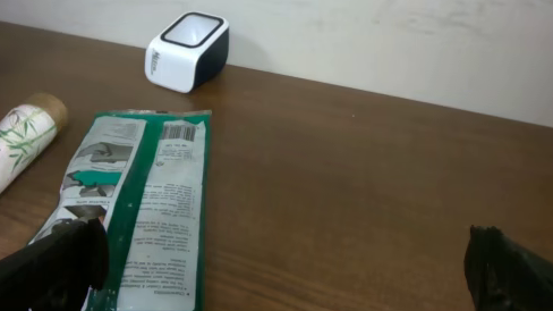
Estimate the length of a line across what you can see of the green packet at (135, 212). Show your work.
Physical span ≈ 11.8 cm
Edges: (56, 209), (203, 216)
Span in the image = √((203 − 56)² + (216 − 209)²) = 147 px
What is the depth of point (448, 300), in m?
0.28
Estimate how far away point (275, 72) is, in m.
0.65
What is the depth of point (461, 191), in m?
0.41
